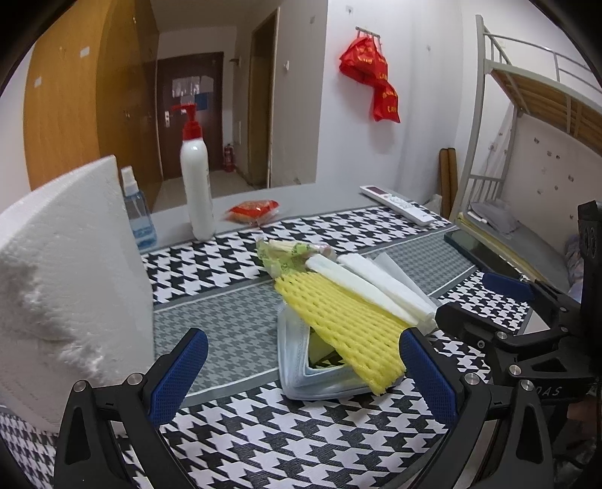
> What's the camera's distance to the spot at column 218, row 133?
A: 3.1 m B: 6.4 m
A
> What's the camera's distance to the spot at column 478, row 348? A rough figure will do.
0.1 m
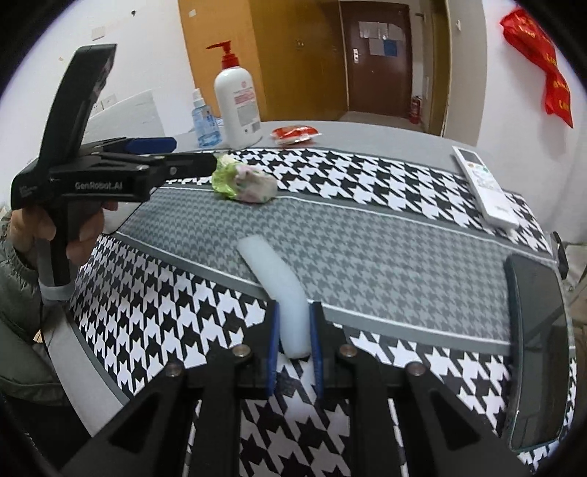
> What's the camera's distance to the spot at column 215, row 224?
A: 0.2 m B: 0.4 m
A
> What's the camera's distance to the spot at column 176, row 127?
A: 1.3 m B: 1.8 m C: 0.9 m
A
